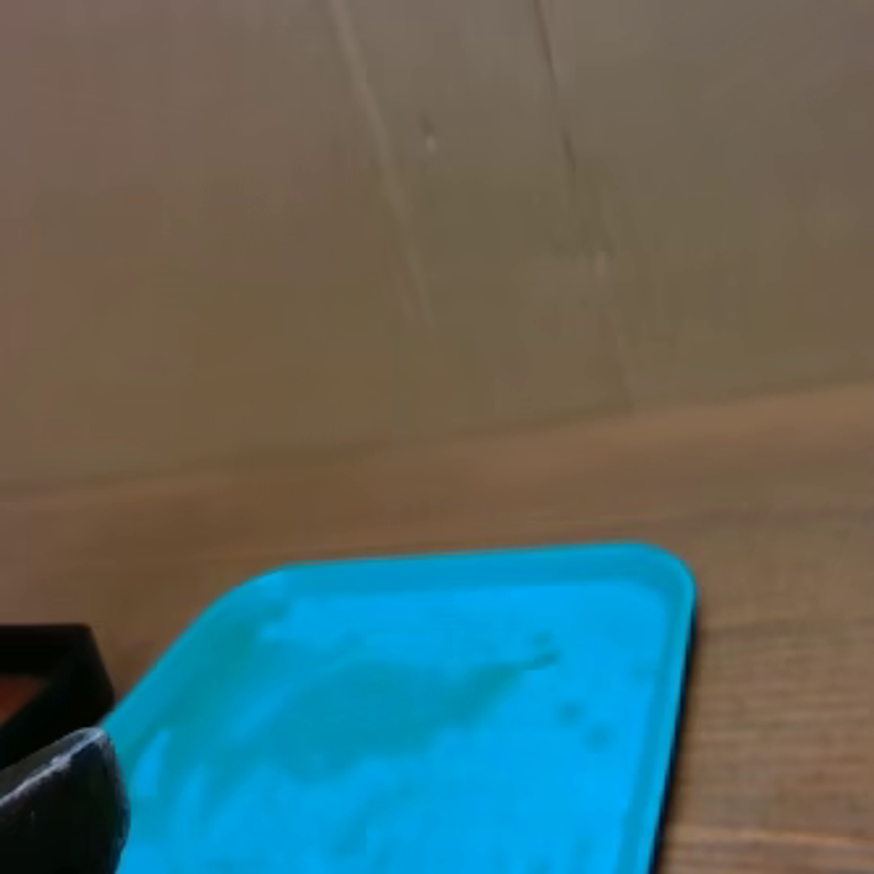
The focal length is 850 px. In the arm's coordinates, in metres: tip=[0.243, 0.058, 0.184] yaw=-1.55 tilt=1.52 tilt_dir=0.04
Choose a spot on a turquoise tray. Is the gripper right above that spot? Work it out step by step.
Turquoise tray: pixel (391, 734)
Going straight down, the gripper lands: below the image
Gap right in the image ≈ -0.118 m
Gap up in the image ≈ 0.225 m
Image right, in the arm's axes = (cos(yaw), sin(yaw)) = (cos(-1.55), sin(-1.55)) = (0.021, -1.000)
Image up, in the arm's axes = (-sin(yaw), cos(yaw)) = (1.000, 0.021)
Move = gap right × image right + gap up × image up = -0.118 × (0.021, -1.000) + 0.225 × (1.000, 0.021) = (0.223, 0.123) m
Goal = tip + move = (0.243, 0.058) + (0.223, 0.123) = (0.466, 0.181) m
Length of the move = √(0.223² + 0.123²) = 0.255 m
Lined up (within 0.02 m)? 0.255 ≥ 0.02, so no
